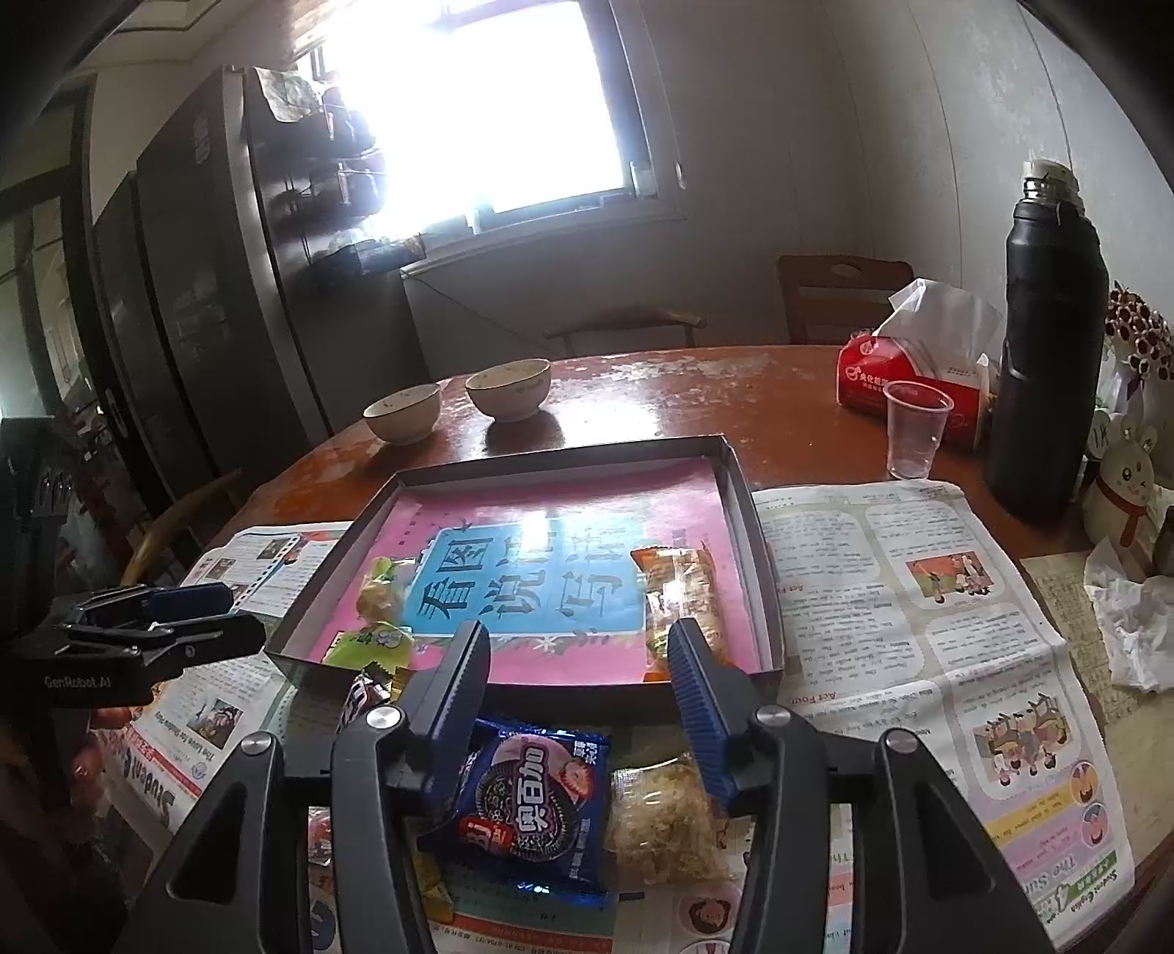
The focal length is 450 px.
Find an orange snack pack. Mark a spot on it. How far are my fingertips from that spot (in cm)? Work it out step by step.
Where the fingertips would meet: at (585, 637), depth ≈ 12.9 cm
Orange snack pack: at (682, 594), depth ≈ 22.5 cm
Forward = object depth - fingertip depth = 22.5 - 12.9 = 9.6 cm
Right of the fingertips ≈ 5.0 cm
Down from the fingertips ≈ 0.5 cm
Distance = sqrt(forward^2 + right^2 + down^2) = sqrt(9.6^2 + 5.0^2 + 0.5^2) = 10.8 cm
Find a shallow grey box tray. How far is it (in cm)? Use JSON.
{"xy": [756, 544], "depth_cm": 24.7}
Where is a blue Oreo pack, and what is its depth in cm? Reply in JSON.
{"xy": [530, 799], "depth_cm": 14.0}
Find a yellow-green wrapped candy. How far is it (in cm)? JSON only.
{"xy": [377, 588], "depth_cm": 26.7}
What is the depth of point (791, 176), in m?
0.945
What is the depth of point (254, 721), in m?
0.225
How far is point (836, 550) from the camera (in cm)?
27.2
